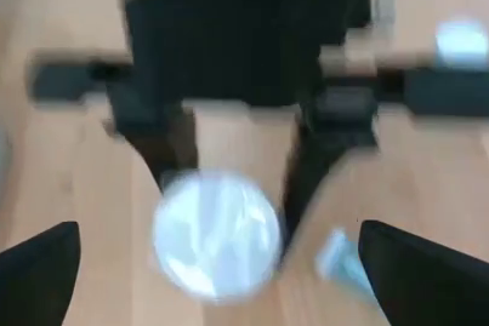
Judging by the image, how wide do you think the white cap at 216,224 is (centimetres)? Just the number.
4.5
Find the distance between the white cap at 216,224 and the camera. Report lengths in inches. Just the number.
5.5
